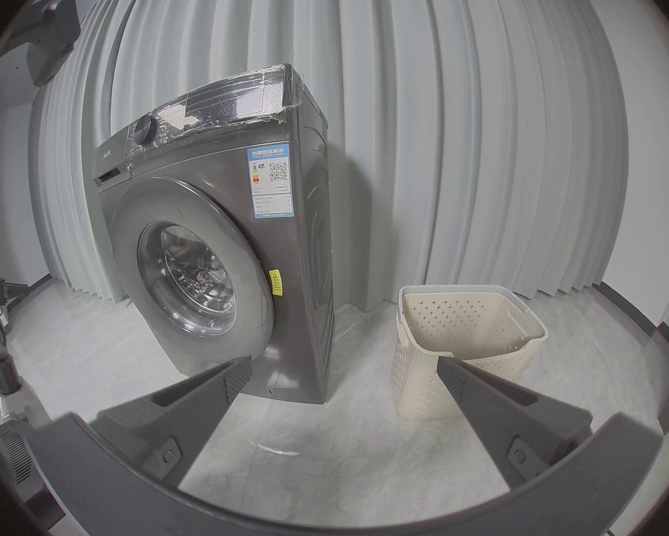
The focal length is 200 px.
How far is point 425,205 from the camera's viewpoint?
2.556ft

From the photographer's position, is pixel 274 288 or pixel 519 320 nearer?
pixel 274 288

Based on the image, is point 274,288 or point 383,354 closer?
point 274,288

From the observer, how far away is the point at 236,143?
0.844ft

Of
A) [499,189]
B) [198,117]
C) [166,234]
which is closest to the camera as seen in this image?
[198,117]

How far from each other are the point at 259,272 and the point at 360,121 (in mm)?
688

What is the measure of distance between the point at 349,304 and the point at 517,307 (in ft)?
2.548

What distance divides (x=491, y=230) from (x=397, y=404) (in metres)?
0.860

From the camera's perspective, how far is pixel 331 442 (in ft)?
1.569

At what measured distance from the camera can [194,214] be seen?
1.031 ft

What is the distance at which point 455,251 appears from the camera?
843mm

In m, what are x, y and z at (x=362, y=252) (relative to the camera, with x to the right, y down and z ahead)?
(0.124, -0.069, 0.888)

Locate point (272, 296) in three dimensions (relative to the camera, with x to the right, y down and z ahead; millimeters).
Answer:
(-123, 56, 385)

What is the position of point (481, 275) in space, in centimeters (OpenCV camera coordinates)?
(75.8, 4.5, 88.5)

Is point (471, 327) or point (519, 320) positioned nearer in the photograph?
point (519, 320)

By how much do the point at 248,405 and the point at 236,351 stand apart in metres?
0.271

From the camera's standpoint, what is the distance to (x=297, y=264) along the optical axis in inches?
13.69

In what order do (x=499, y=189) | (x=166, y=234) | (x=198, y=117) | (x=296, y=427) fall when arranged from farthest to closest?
(x=499, y=189)
(x=296, y=427)
(x=166, y=234)
(x=198, y=117)

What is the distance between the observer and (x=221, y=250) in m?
0.349

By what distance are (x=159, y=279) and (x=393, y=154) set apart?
93.6cm

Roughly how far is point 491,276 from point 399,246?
0.555 m

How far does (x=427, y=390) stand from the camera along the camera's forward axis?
0.429m

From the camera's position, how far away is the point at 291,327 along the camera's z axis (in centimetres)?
41.9
